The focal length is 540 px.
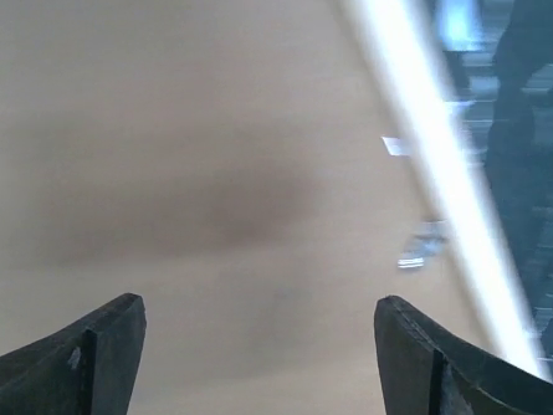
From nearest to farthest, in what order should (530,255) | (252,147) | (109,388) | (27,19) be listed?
(109,388)
(27,19)
(252,147)
(530,255)

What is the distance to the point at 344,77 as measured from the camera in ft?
0.566

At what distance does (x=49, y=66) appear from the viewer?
157 mm

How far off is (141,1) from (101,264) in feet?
0.275

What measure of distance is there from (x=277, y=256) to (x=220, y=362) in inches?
1.92

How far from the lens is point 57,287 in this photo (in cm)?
18.2

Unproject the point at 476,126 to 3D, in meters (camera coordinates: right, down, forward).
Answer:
(0.073, -0.029, 0.197)

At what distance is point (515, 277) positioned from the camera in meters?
0.225

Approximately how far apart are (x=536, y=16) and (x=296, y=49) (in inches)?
3.40

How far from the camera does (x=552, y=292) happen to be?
231mm

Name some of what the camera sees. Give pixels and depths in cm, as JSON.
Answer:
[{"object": "board", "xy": [67, 127], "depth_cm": 16.4}, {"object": "edging", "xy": [428, 127], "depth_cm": 18.5}]

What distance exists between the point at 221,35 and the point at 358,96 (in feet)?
0.154

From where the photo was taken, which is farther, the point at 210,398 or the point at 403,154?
the point at 210,398

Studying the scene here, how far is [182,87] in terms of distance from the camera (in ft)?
0.543

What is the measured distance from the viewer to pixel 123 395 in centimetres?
13.0

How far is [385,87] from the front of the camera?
0.176 meters

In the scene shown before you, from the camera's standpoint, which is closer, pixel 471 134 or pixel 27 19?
pixel 27 19

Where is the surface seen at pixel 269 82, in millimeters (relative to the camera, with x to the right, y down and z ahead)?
(-2, -38, 169)
